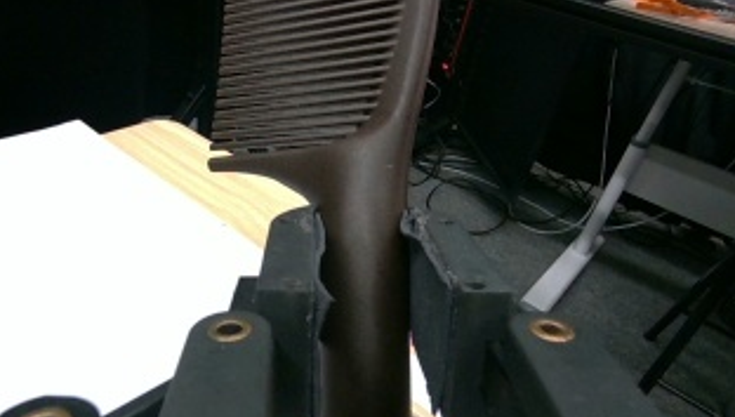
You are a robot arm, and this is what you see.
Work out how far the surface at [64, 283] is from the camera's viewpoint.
28.3 centimetres.
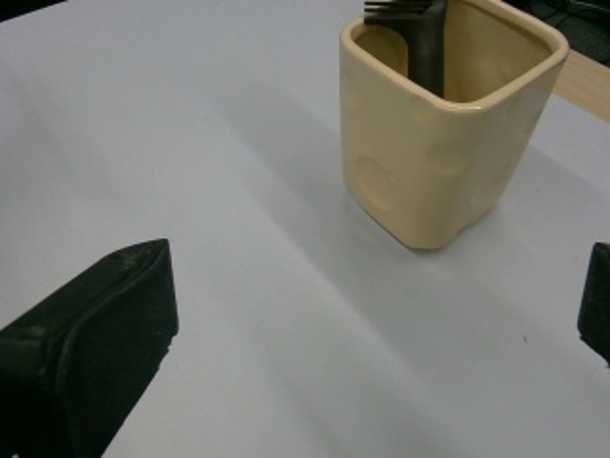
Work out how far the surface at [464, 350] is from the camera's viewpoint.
20.8 centimetres.
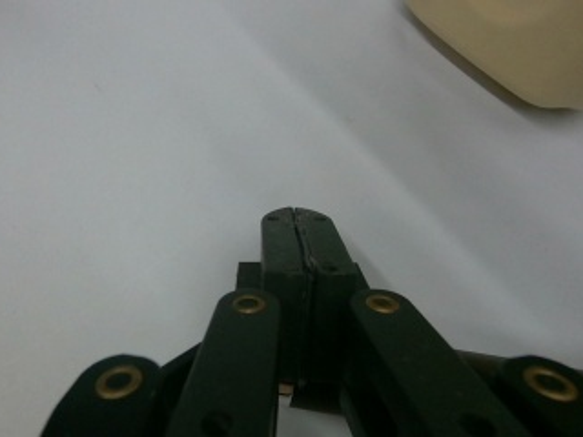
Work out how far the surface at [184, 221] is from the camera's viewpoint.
12.1 centimetres.
